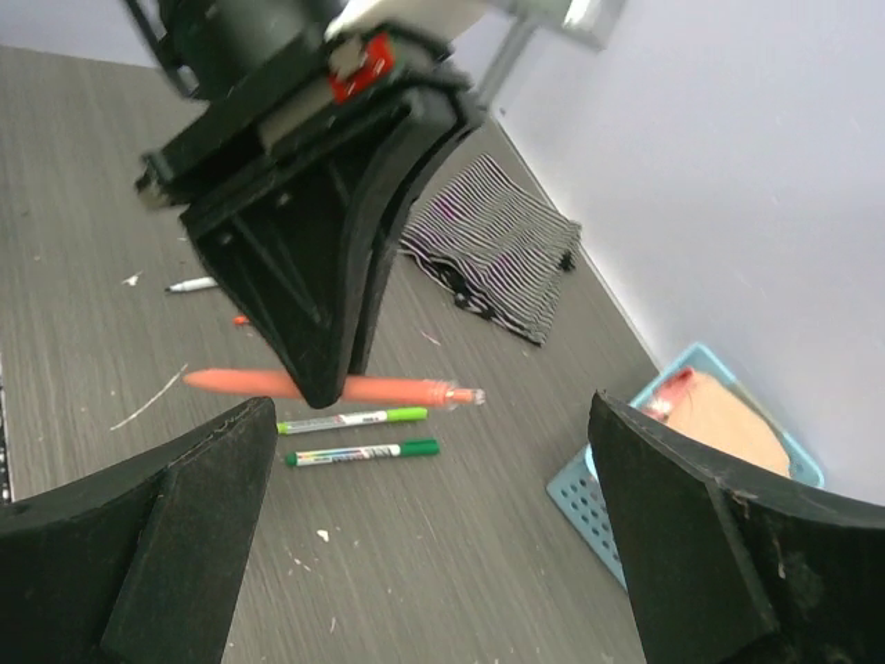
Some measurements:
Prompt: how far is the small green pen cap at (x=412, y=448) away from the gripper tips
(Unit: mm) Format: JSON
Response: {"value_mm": 356}

